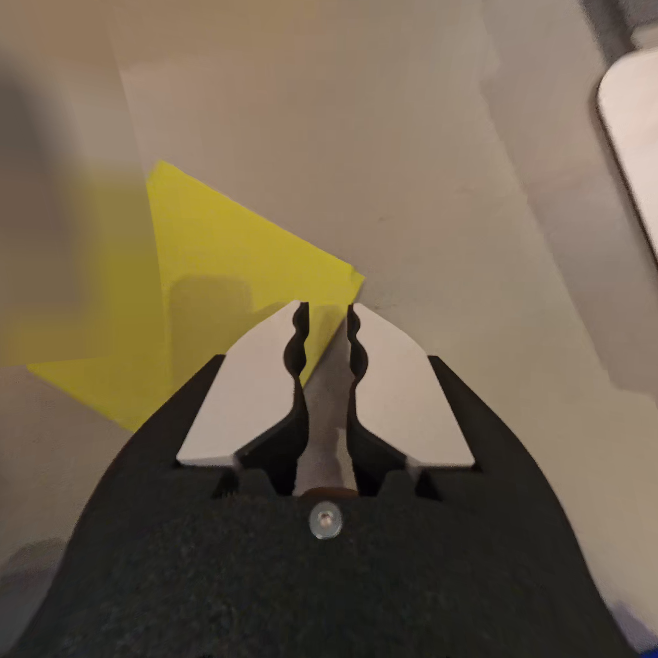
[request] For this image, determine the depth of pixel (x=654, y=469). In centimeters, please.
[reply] 16.7 centimeters.
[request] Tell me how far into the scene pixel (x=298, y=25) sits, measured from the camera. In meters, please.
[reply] 0.186 meters.
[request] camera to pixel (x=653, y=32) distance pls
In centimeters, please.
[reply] 18.6 centimeters.
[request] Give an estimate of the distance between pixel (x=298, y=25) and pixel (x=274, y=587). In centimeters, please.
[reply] 28.3 centimeters.
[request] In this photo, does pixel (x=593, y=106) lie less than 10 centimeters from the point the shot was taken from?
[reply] No.
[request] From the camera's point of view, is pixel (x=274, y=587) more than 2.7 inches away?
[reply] No.
